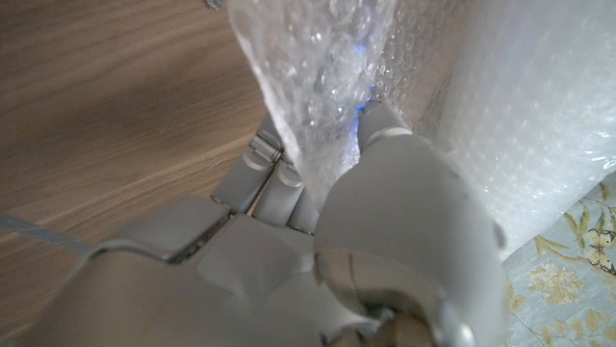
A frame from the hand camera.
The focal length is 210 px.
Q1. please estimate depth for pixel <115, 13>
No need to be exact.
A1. 15 cm from the camera.

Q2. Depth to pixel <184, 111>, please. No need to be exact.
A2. I'd say 22 cm.

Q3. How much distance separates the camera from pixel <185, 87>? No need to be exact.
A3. Maybe 20 cm.

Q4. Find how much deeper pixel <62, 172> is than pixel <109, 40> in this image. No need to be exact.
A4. Approximately 5 cm.

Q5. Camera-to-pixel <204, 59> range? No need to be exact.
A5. Roughly 19 cm.

